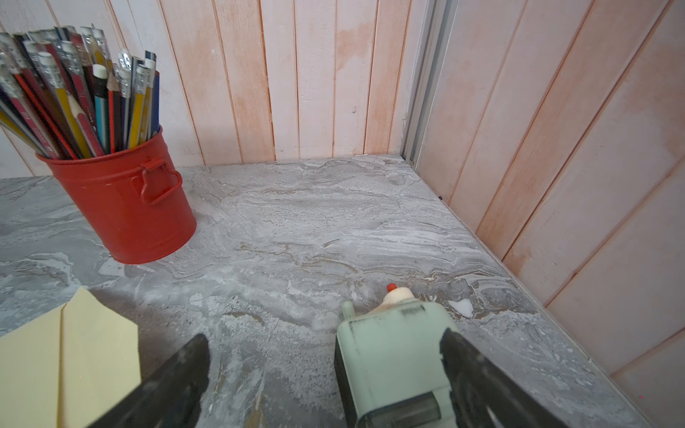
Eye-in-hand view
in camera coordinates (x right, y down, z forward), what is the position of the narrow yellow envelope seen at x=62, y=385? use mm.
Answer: -197, 121, 177
